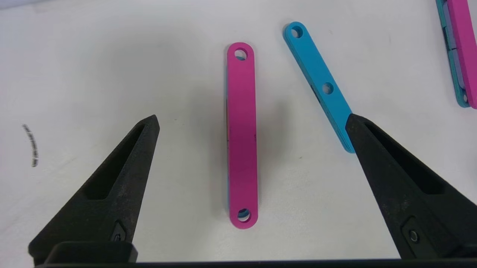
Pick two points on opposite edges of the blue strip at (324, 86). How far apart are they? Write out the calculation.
Physical span ≈ 1.9 cm
Edge pixels: (314, 92), (335, 81)
Span in pixels = √((335 - 314)² + (92 - 81)²) = 24 px
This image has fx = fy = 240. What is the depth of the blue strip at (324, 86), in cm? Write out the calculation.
Distance from the camera = focal length · physical span / span in pixels = 240 · 1.9 / 24 = 19.0 cm
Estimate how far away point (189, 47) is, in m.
0.177
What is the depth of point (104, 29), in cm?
16.6
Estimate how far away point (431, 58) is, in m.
0.226
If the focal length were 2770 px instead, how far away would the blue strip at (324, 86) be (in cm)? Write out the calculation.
Distance from the camera = focal length · physical span / span in pixels = 2770 · 1.9 / 24 = 219.3 cm
